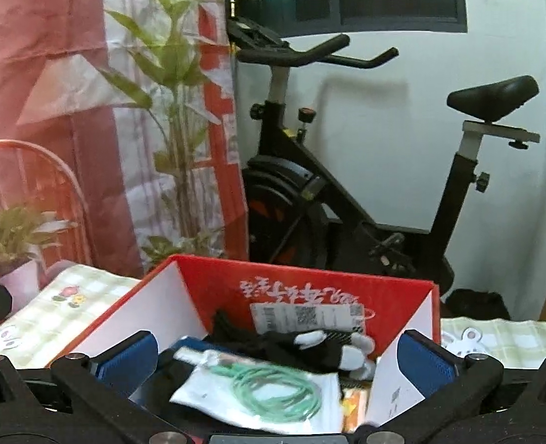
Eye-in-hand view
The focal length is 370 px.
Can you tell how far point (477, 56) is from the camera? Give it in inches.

37.5 inches

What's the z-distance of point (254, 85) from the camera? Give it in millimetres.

1274 millimetres

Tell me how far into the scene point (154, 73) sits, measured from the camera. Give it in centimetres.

80.7 centimetres

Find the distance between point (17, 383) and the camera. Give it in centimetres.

6.0 centimetres

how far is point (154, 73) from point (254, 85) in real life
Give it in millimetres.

532 millimetres

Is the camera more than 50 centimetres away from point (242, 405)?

No

